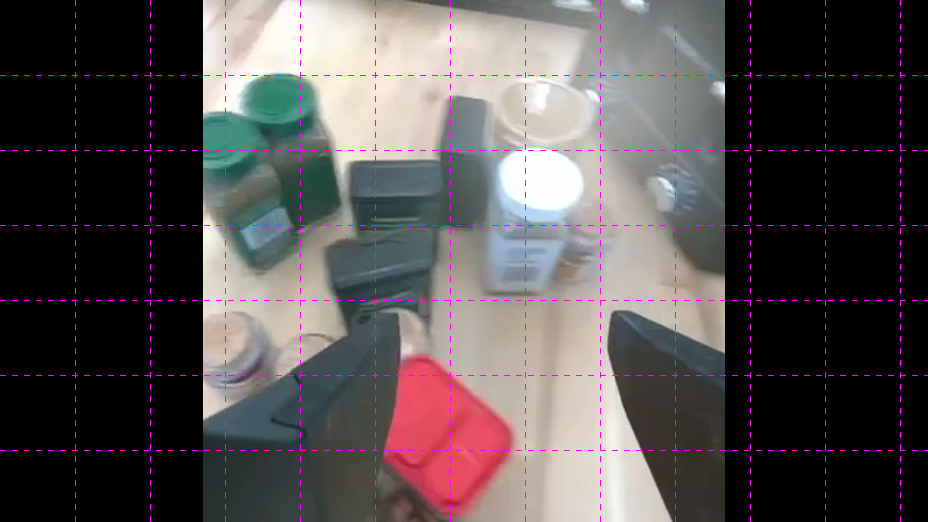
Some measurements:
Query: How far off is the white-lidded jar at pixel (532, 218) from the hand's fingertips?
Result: 15.9 cm.
